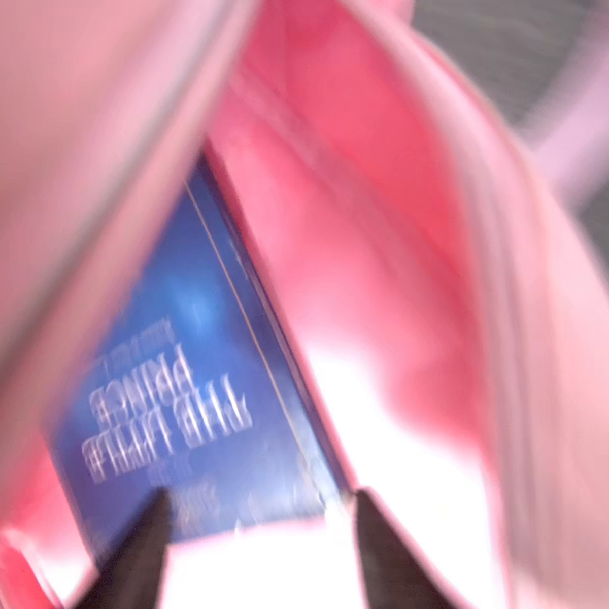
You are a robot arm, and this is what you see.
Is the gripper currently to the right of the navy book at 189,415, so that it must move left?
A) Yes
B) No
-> A) Yes
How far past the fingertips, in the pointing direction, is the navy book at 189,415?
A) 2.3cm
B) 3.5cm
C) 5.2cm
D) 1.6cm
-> B) 3.5cm
